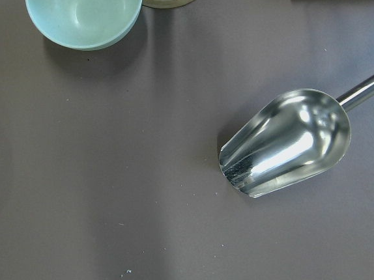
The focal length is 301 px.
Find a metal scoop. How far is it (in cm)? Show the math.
Position in the image: (285, 144)
Opposite edges: (285, 93), (319, 174)
Apparent size = sqrt((319 - 285)^2 + (174 - 93)^2) = 88 px
Real size: about 9.9 cm
Distance = focal length * real size / apparent size = 301 * 9.9 / 88 = 33.9 cm
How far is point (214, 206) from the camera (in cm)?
37.2
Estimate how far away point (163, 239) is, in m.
0.372
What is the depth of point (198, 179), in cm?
37.5
